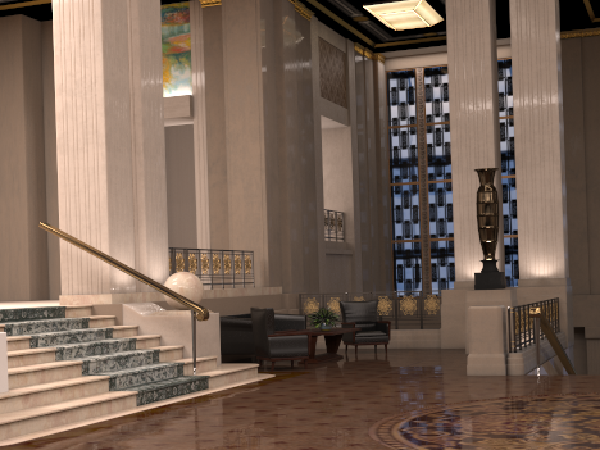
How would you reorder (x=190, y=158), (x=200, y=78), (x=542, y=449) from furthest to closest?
(x=190, y=158) → (x=200, y=78) → (x=542, y=449)

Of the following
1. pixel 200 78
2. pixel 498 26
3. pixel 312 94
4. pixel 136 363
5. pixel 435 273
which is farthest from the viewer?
pixel 435 273

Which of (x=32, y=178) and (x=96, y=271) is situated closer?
(x=96, y=271)

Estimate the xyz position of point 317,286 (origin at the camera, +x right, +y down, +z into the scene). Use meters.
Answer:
(0.32, 1.18, 21.73)

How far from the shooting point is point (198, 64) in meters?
20.6

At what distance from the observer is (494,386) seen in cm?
1206

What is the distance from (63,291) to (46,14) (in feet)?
28.8

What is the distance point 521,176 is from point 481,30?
8.15 feet

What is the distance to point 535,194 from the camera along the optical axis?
61.0 ft

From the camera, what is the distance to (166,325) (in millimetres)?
13476

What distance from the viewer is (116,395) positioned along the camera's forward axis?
1049cm

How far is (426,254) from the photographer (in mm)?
26552

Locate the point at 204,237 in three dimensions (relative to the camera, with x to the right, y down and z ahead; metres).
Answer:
(-1.73, 0.23, 20.41)

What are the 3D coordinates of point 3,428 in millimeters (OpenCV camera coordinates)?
(-2321, 1597, 8630)

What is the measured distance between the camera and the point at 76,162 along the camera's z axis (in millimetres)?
13960

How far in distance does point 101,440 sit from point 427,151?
748 inches

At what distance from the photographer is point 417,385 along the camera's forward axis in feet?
40.7

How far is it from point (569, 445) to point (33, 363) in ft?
17.4

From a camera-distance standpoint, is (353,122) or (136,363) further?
(353,122)

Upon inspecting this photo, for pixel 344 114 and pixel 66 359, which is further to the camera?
pixel 344 114

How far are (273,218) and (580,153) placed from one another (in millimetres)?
8474

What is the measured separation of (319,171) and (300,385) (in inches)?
393

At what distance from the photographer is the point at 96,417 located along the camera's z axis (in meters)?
10.00
